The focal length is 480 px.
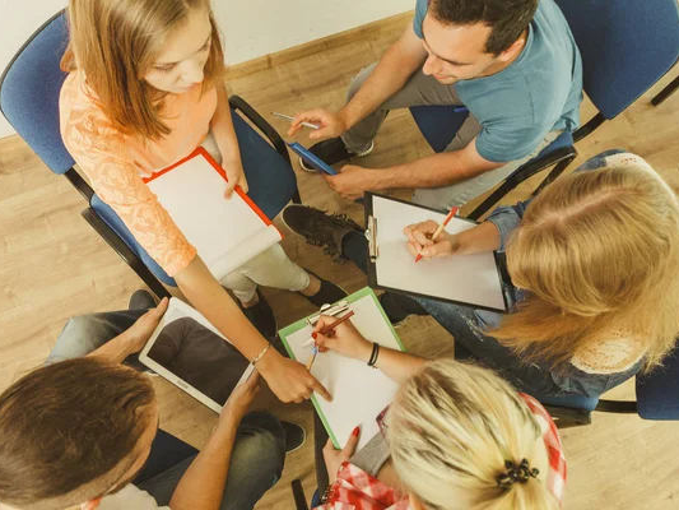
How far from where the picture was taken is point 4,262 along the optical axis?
201cm

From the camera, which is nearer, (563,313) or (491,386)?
(491,386)

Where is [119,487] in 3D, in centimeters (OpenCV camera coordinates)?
(-45, 47, 98)

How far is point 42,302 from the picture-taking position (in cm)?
196

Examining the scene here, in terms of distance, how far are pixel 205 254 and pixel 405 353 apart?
0.63 meters

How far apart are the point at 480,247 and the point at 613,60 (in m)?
0.71

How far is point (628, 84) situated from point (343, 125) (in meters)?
0.91

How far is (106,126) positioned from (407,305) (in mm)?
1063

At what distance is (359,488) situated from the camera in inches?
42.6

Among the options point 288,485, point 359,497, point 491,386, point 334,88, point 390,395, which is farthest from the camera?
point 334,88

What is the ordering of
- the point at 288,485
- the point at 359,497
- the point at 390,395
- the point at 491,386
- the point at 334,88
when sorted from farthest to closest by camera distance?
the point at 334,88
the point at 288,485
the point at 390,395
the point at 359,497
the point at 491,386

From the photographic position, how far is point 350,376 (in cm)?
128

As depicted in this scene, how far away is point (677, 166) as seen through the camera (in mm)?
2263

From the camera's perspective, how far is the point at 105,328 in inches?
54.5

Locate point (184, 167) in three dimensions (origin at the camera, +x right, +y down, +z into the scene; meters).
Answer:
(-0.47, -0.27, 1.47)

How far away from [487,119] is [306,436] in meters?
1.28

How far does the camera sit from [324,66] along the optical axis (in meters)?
2.35

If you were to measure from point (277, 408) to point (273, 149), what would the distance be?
0.97 meters

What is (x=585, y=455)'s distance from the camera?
1865 mm

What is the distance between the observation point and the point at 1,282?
1.98 meters

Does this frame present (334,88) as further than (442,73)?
Yes

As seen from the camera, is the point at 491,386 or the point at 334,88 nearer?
the point at 491,386

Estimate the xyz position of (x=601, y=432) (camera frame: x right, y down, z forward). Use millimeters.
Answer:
(1016, 688, 1885)
